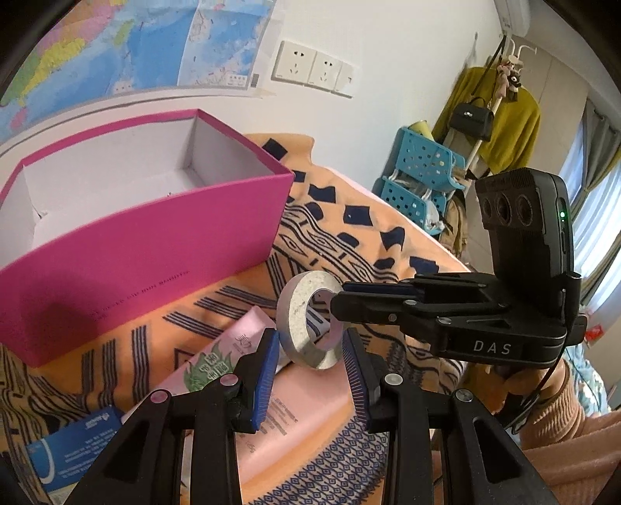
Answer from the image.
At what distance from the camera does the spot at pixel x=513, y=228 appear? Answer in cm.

10.5 cm

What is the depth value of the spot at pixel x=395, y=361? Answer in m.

0.196 m

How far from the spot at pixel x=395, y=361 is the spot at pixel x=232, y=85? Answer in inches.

18.2 in

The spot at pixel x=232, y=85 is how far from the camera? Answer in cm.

29.8 cm

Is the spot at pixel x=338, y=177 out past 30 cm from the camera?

yes

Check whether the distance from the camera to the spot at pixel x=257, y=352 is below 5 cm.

no

